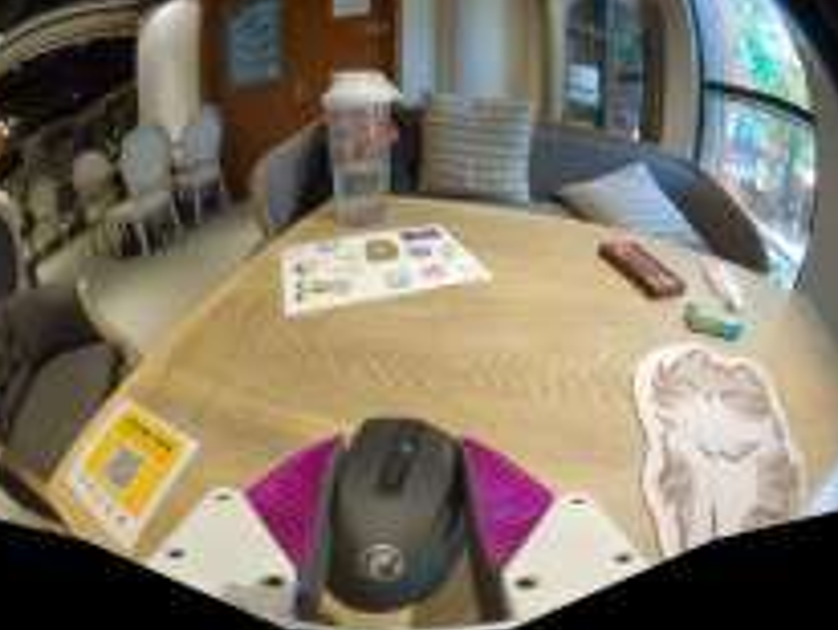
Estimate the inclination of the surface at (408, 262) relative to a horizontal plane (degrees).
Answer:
1
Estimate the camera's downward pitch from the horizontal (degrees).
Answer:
36
